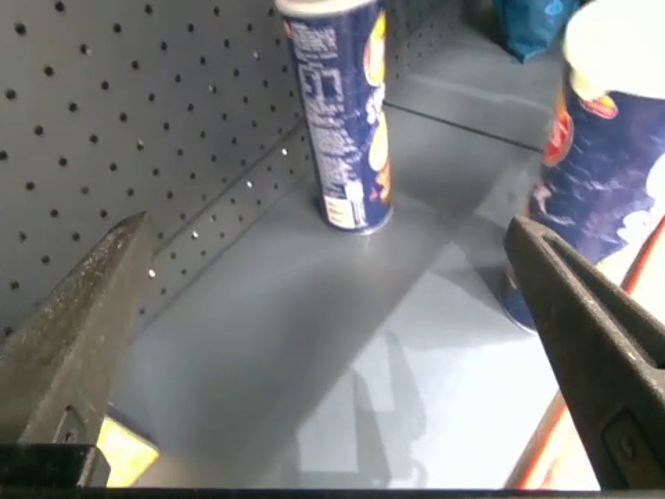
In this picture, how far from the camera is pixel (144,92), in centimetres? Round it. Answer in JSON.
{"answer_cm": 30}
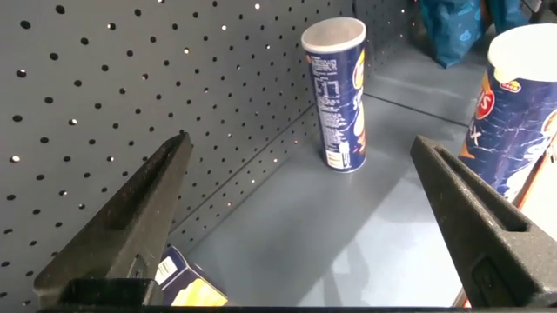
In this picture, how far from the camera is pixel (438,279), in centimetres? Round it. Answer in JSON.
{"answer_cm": 31}
